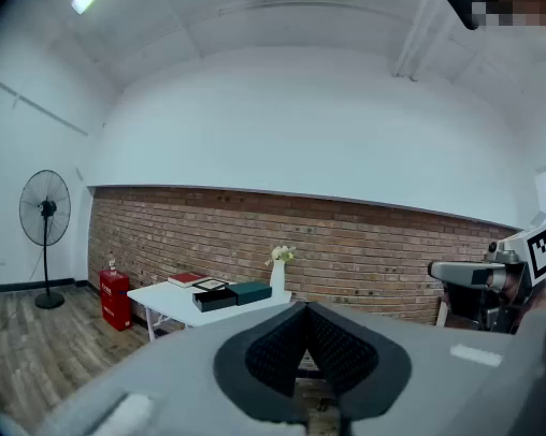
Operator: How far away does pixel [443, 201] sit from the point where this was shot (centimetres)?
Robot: 79.2 centimetres
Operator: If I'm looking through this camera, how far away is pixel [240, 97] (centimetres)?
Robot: 125.5 centimetres
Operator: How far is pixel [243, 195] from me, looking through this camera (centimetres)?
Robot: 127.4 centimetres
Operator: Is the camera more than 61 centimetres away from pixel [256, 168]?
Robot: Yes
